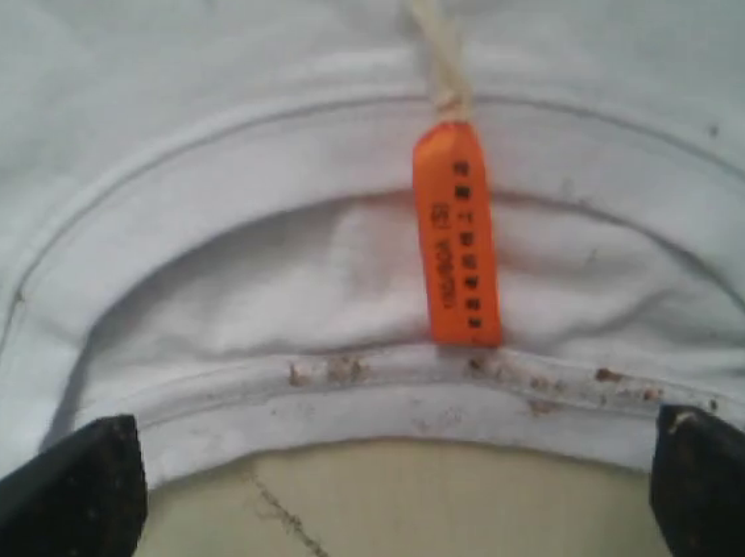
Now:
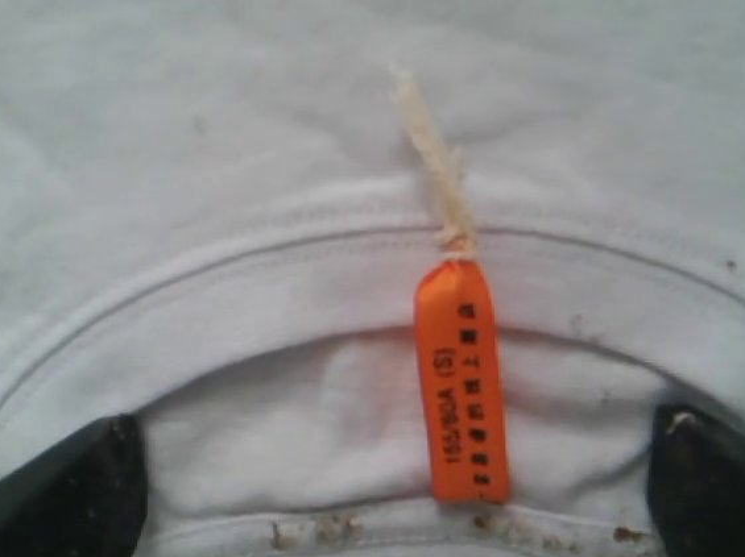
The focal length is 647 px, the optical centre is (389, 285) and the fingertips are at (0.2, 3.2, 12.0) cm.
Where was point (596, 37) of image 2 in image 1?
out of view
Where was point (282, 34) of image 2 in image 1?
out of view
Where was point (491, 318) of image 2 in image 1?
[483, 175]
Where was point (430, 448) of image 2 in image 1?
[428, 294]
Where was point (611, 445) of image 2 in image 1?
[596, 298]
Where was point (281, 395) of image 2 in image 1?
[294, 252]
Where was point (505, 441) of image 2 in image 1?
[497, 292]
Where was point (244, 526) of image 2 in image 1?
[263, 366]
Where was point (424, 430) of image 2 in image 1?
[423, 278]
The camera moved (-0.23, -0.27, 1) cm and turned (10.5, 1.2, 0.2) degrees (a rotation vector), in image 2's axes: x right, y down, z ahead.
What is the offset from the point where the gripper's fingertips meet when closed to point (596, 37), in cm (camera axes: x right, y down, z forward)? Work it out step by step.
In image 1: out of view, so can't triangulate
Depth by eye ~ 10.4 cm
Right of the camera = (x - centre x) * depth / focal length = (596 - 389) * 10.4 / 647 = 3.3 cm
Down from the camera = (y - centre y) * depth / focal length = (37 - 285) * 10.4 / 647 = -4.0 cm
Offset = (right, down, depth) - fingertips = (3.3, -4.0, 10.4) - (0.2, 3.2, 12.0) = (3.1, -7.2, -1.6) cm
Between the fingers? no
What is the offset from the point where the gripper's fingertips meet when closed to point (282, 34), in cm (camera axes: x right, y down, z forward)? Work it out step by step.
In image 1: out of view, so can't triangulate
Depth by eye ~ 10.5 cm
Right of the camera = (x - centre x) * depth / focal length = (282 - 389) * 10.5 / 647 = -1.7 cm
Down from the camera = (y - centre y) * depth / focal length = (34 - 285) * 10.5 / 647 = -4.1 cm
Offset = (right, down, depth) - fingertips = (-1.7, -4.1, 10.5) - (0.2, 3.2, 12.0) = (-1.9, -7.3, -1.5) cm
Between the fingers? no
